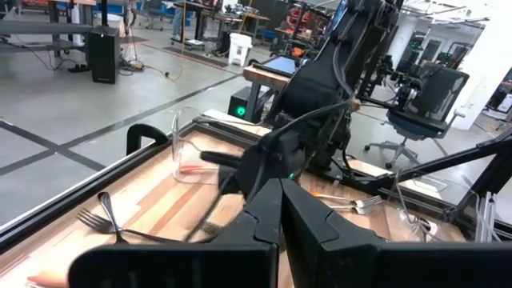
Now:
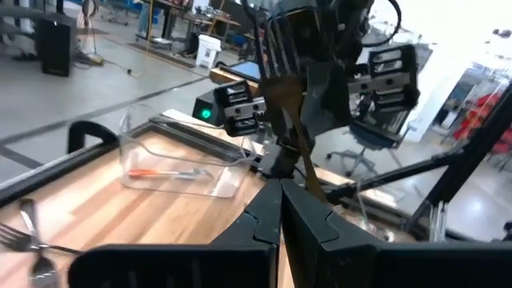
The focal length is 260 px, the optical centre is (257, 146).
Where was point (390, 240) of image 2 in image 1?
[433, 230]
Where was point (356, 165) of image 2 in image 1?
[397, 155]
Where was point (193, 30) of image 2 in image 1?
[224, 29]
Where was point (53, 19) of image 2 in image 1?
[100, 32]
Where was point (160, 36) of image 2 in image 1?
[193, 38]
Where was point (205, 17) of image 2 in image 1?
[235, 15]
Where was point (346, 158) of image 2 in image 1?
[386, 149]
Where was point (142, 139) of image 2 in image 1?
[188, 138]
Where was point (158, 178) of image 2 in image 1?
[205, 173]
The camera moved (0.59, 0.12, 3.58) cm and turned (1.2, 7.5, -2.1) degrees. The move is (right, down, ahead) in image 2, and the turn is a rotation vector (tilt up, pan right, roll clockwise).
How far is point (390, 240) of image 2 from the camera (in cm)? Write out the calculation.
Same point in image 1: (433, 230)
Lens distortion: small
Corrected for the turn = (433, 230) rotated by (-1.2, -7.5, 2.1) degrees = (385, 235)
Shift in x = 385 - 390 = -5 px, too small to triangulate
Estimated depth ~ 58.3 cm
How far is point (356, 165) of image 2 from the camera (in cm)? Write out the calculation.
Same point in image 1: (397, 155)
Lens distortion: small
Corrected for the turn = (397, 155) rotated by (-1.2, -7.5, 2.1) degrees = (355, 164)
Shift in x = 355 - 356 = -1 px, too small to triangulate
Estimated depth ~ 320.4 cm
